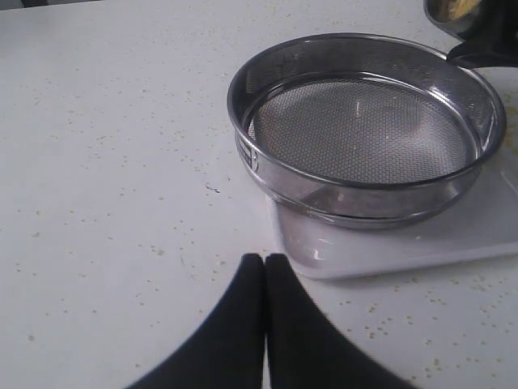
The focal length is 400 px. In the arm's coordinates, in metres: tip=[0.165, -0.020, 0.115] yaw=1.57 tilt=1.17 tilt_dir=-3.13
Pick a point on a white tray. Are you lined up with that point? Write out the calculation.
White tray: at (388, 247)
Where the gripper would land, going straight down: below the picture
Error right in the picture ~ 0.086 m
Error up in the picture ~ 0.102 m
Picture right, in the arm's axes = (cos(yaw), sin(yaw)) = (cos(1.57), sin(1.57)) = (0.001, 1.000)
Picture up, in the arm's axes = (-sin(yaw), cos(yaw)) = (-1.000, 0.001)
Move = error right * picture right + error up * picture up = 0.086 * (0.001, 1.000) + 0.102 * (-1.000, 0.001) = (-0.102, 0.086) m
Goal = tip + move = (0.165, -0.020) + (-0.102, 0.086) = (0.063, 0.066) m
Length of the move = sqrt((-0.102)**2 + 0.086**2) = 0.133 m
Lined up (within 0.02 m)? 0.133 >= 0.02, so no
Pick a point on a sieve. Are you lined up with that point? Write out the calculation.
Sieve: at (364, 130)
Where the gripper would land, going straight down: below the picture
Error right in the picture ~ 0.089 m
Error up in the picture ~ 0.216 m
Picture right, in the arm's axes = (cos(yaw), sin(yaw)) = (cos(1.57), sin(1.57)) = (0.001, 1.000)
Picture up, in the arm's axes = (-sin(yaw), cos(yaw)) = (-1.000, 0.001)
Move = error right * picture right + error up * picture up = 0.089 * (0.001, 1.000) + 0.216 * (-1.000, 0.001) = (-0.216, 0.089) m
Goal = tip + move = (0.165, -0.020) + (-0.216, 0.089) = (-0.051, 0.069) m
Length of the move = sqrt((-0.216)**2 + 0.089**2) = 0.234 m
Lined up (within 0.02 m)? 0.234 >= 0.02, so no
